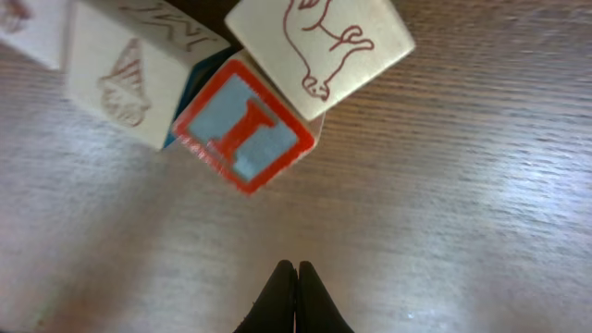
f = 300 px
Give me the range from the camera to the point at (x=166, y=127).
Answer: ~84 millimetres.
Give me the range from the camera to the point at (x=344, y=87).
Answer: ~70 millimetres.
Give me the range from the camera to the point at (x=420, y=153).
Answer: ~106 millimetres.
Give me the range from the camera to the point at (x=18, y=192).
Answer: ~158 millimetres.
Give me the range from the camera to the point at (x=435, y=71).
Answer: ~92 millimetres.
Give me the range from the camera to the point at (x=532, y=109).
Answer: ~92 millimetres.
